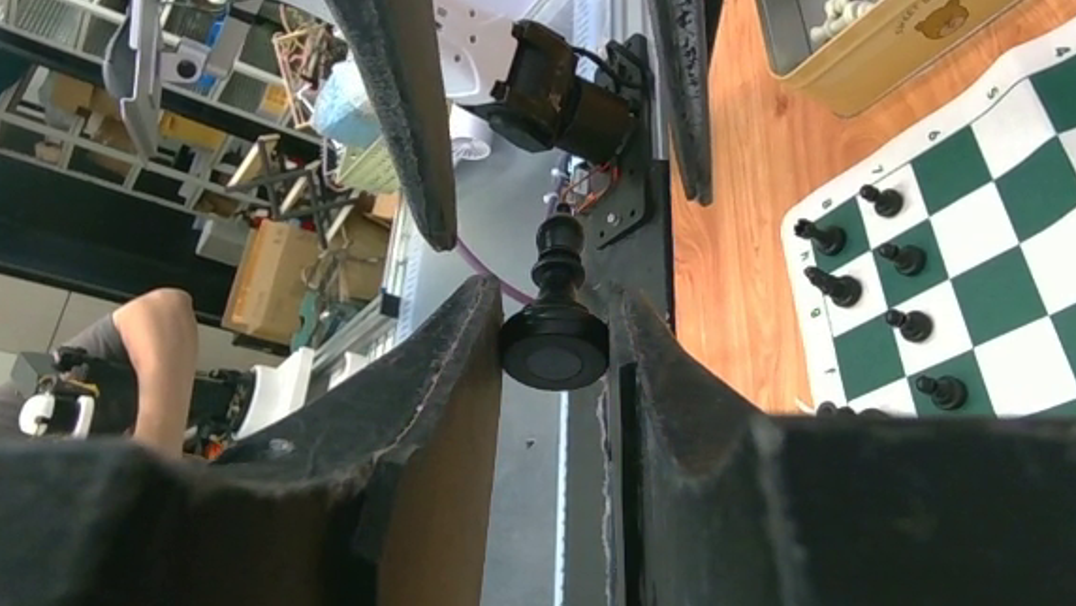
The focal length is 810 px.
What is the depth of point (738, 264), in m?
0.527
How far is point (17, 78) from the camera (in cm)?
404.5
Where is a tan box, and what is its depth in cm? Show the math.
Position in the image: (283, 249)
Endpoints: (256, 335), (288, 225)
Apparent span = √((288 − 256)² + (335 − 225)²) = 115 px
Physical span ≈ 48.9 cm
Distance = focal length × physical span / apparent span = 810 × 48.9 / 115 = 344.4 cm
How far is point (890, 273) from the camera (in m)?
0.422
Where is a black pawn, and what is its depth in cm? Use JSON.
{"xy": [886, 198], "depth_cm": 43.2}
